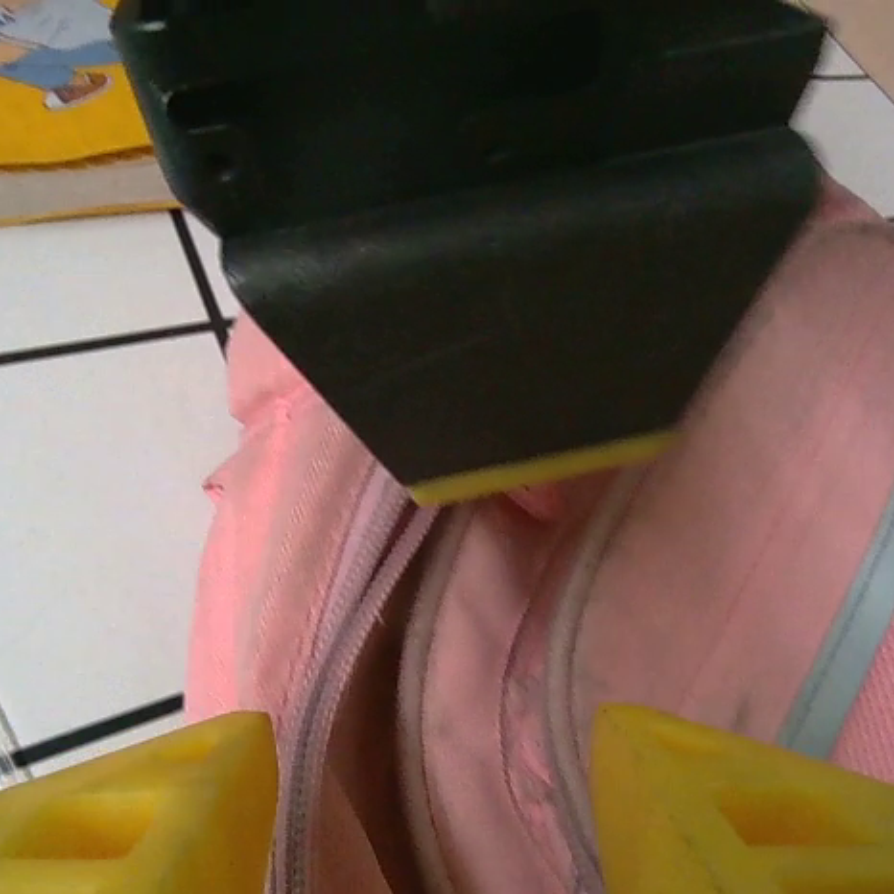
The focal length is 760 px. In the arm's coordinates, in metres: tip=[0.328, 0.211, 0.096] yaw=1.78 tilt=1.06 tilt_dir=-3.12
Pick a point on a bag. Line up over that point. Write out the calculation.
Bag: at (446, 691)
Spot straight below the gripper: (306, 833)
Gap right in the image ≈ 0.017 m
Gap up in the image ≈ 0.020 m
Image right, in the arm's axes = (cos(yaw), sin(yaw)) = (cos(1.78), sin(1.78)) = (-0.208, 0.978)
Image up, in the arm's axes = (-sin(yaw), cos(yaw)) = (-0.978, -0.208)
Move = gap right × image right + gap up × image up = 0.017 × (-0.208, 0.978) + 0.020 × (-0.978, -0.208) = (-0.023, 0.012) m
New position = tip + move = (0.328, 0.211) + (-0.023, 0.012) = (0.305, 0.223) m
Length of the move = √((-0.023)² + 0.012²) = 0.026 m
Lined up already (within 0.02 m)? 0.026 ≥ 0.02, so no
